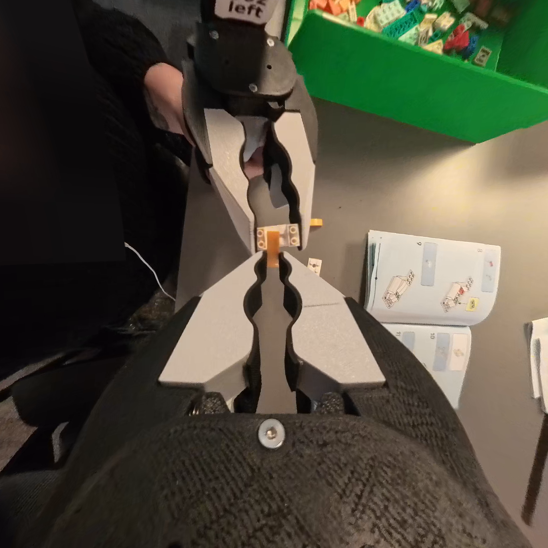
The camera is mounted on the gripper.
In this picture, how far from the camera is the grey table at (385, 183)?
1) 4.0 centimetres
2) 30.1 centimetres
3) 15.3 centimetres
4) 7.8 centimetres
Answer:
2
Of point (420, 544) and point (435, 277), which is a longer way from the camera?
1) point (435, 277)
2) point (420, 544)
Answer:
1
depth from camera for the open pale blue instruction booklet at (430, 284)
1) 48.0 centimetres
2) 29.4 centimetres
Answer:
2
